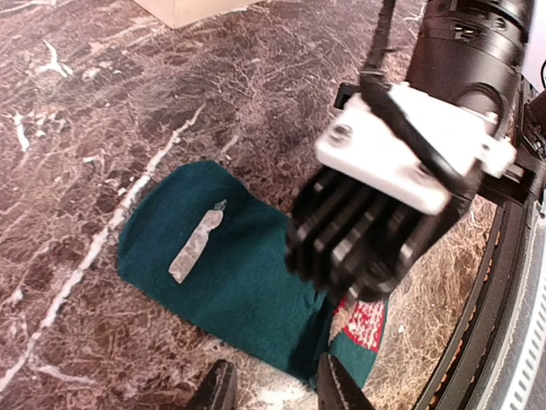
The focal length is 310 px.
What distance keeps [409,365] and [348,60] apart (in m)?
0.27

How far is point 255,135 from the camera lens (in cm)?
20.7

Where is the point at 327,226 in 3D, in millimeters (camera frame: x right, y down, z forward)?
(12, 5, 69)

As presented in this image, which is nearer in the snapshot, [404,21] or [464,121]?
[464,121]

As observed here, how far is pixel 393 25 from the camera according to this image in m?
0.35

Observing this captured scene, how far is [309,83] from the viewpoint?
0.25 metres

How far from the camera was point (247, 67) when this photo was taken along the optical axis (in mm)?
236

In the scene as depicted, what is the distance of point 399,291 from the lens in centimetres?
18.6

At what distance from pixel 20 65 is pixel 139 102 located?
13.2 cm

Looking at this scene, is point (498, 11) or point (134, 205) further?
point (134, 205)

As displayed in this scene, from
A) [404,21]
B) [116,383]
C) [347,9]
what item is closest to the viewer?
[116,383]

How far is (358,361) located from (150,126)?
0.613 ft

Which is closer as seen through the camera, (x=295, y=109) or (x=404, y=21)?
(x=295, y=109)

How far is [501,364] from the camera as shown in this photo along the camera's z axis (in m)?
0.18

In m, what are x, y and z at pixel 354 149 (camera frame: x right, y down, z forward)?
(0.021, -0.014, 0.077)

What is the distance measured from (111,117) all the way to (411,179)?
0.631ft

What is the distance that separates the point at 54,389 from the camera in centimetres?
11.1

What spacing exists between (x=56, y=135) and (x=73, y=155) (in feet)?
0.08

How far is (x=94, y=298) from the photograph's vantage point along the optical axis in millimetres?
139

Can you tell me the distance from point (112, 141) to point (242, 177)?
0.09 m

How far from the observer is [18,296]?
0.12 meters

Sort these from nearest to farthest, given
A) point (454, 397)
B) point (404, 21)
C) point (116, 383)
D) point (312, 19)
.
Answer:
point (116, 383), point (454, 397), point (312, 19), point (404, 21)

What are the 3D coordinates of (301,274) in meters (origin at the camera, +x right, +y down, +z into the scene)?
(0.008, 0.019, 0.082)
